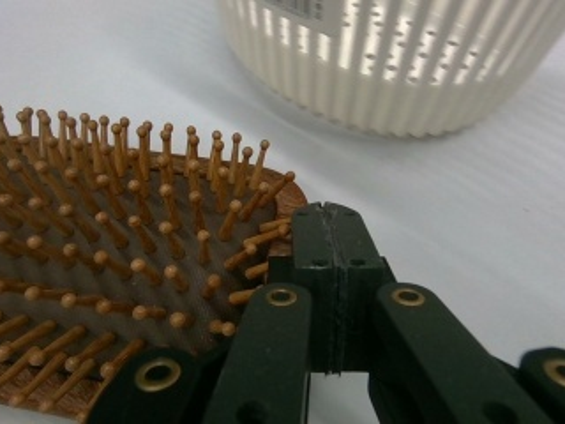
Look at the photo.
Input: What's the length of the vector from the hairbrush at column 75, row 265 to the spot at column 472, row 45, in cm? No need to be exact. Return JSON.
Output: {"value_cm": 13}
Input: What's the length of the vector from the spot at column 553, row 113 to the spot at column 76, row 260, in cm? No need to be exact. Return JSON.
Output: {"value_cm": 19}
Input: What's the length of the vector from the spot at column 479, row 285 to the spot at column 447, row 52, in cm? No need to be exact. Return JSON.
Output: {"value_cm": 7}
Input: how much behind the hairbrush at column 75, row 265 is the spot at column 477, row 209
Report lengths in cm. No need to be exact. Return JSON.
Output: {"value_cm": 4}
